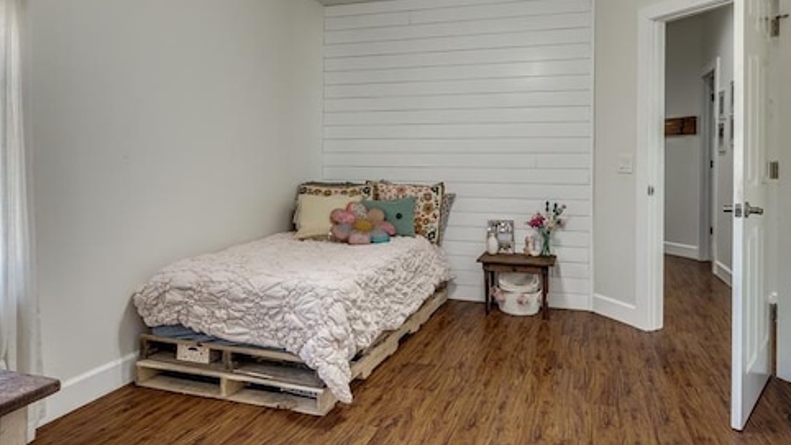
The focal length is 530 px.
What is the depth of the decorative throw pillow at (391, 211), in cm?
397.9
